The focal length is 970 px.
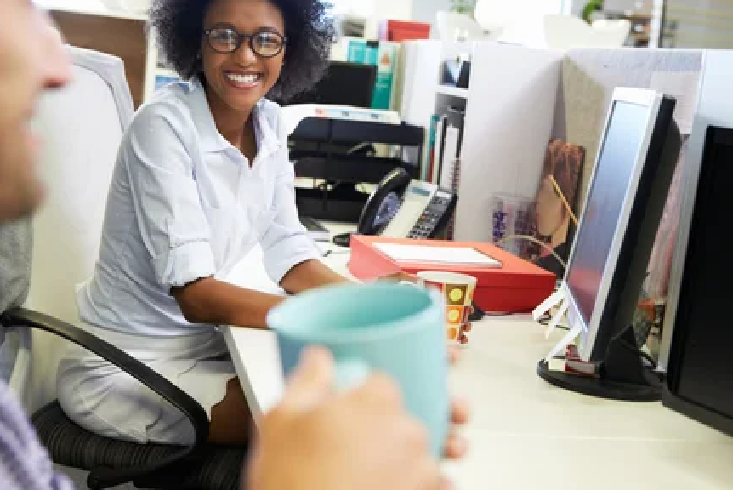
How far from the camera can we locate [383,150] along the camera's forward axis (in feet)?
11.0

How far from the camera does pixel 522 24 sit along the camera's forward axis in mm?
8282

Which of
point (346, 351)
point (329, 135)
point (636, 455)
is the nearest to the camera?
point (346, 351)

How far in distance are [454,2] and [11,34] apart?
23.4 ft

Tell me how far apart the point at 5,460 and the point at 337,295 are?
0.22m

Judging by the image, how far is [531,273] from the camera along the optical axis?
192 centimetres

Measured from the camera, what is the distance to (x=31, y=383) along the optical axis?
1806 mm

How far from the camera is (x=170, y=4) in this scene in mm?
2142

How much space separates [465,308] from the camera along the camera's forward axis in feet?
5.40

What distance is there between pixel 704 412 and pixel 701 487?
0.09m

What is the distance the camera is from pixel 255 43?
195 cm

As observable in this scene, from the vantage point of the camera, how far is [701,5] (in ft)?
24.7

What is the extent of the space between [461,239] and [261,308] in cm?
89

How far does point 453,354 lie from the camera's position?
0.81 meters

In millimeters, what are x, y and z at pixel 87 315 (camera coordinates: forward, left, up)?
(1847, 526, -133)

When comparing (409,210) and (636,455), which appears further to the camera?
(409,210)

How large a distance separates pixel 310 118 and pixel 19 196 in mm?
2348

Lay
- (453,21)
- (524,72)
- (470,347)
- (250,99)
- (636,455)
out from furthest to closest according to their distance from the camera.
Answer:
(453,21) → (524,72) → (250,99) → (470,347) → (636,455)

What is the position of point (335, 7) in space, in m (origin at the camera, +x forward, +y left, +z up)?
(2.31, 0.07, 0.57)

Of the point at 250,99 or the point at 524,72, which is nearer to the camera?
the point at 250,99

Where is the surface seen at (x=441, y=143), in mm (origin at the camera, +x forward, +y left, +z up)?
(2655, -205, 277)

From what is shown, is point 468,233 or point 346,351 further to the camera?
point 468,233

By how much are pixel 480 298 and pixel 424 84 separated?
134 centimetres
